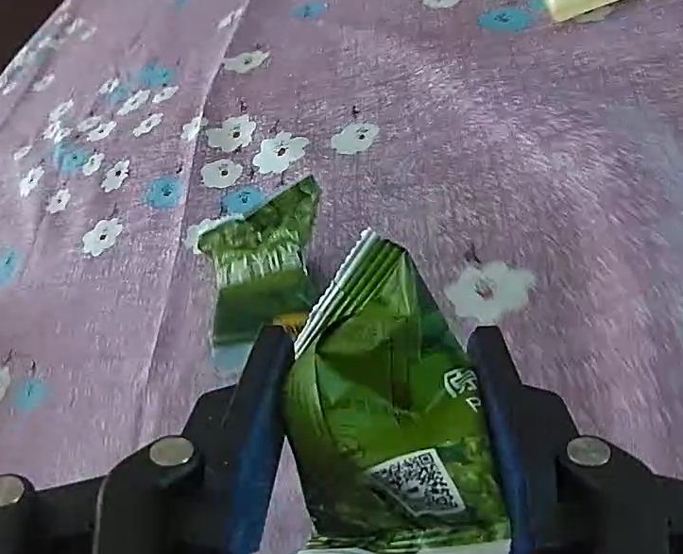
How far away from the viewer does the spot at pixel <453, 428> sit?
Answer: Approx. 87 mm.
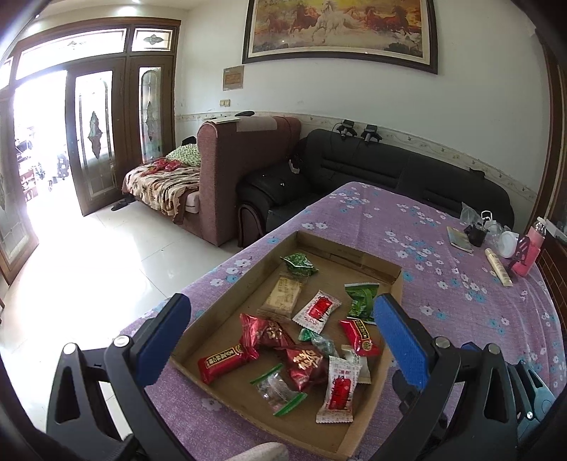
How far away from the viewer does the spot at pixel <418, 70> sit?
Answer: Approx. 1054 mm.
